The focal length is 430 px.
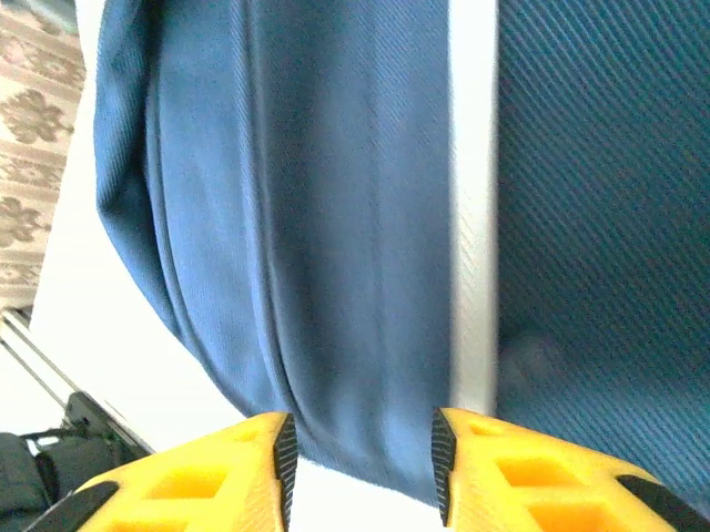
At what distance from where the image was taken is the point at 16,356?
559 mm

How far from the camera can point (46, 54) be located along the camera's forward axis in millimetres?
543

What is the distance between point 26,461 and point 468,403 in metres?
0.408

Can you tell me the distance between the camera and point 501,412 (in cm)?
11.5

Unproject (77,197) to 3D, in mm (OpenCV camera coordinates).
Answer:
(-337, -81, 514)

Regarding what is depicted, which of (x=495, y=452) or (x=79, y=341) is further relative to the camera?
(x=79, y=341)

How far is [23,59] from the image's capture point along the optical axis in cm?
52.7

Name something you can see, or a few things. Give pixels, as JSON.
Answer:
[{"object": "navy cloth", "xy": [333, 222]}]

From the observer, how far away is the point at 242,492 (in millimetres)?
61

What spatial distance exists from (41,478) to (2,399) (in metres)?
0.297

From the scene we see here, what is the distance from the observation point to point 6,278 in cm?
58.0

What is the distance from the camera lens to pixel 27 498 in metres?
0.331

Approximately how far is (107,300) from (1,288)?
241 mm

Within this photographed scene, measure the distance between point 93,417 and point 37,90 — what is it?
418mm

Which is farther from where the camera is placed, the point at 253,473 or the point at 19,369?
the point at 19,369

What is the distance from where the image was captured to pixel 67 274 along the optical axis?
20.28 inches

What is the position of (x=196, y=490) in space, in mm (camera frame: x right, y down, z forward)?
(-27, 38, 73)

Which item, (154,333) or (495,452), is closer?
(495,452)
